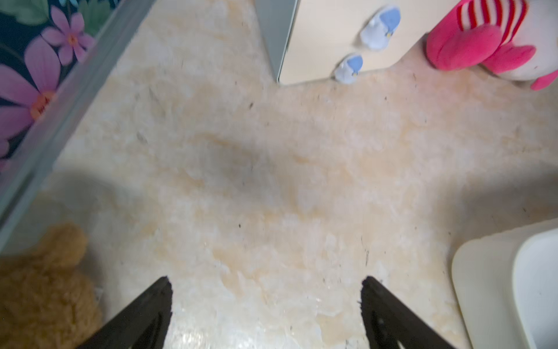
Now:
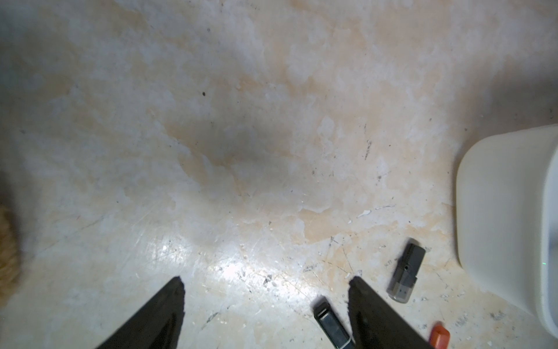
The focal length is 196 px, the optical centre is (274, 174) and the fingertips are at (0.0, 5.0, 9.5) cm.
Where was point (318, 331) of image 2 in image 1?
out of view
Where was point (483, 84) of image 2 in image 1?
[454, 196]
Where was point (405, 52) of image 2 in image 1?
[383, 180]
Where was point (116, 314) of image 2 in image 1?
out of view
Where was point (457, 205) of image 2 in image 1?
[459, 303]
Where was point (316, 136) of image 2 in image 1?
[323, 250]
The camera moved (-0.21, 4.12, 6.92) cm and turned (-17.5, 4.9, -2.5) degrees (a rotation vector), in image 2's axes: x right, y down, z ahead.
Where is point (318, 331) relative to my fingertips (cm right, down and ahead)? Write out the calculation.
Same point in image 1: out of view, so can't triangulate
Depth by eye ≈ 17.9 cm
Right of the camera ≈ 4.1 cm
Down from the camera ≈ 13.5 cm
From the fingertips = (right, down, depth) - fingertips = (4.1, 13.5, 17.9) - (0.0, 5.0, 9.5) = (4.1, 8.5, 8.4) cm
Between the fingers? no
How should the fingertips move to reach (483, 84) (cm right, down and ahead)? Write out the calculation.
Same point in image 1: (454, 196)
Lens distortion: small, but non-square pixels can throw off triangulation
Depth by eye ≈ 19.6 cm
Right of the camera ≈ 21.1 cm
Down from the camera ≈ -8.4 cm
From the fingertips = (right, down, depth) - fingertips = (21.1, -8.4, 19.6) - (0.0, 5.0, 9.5) = (21.1, -13.4, 10.1) cm
Between the fingers? no
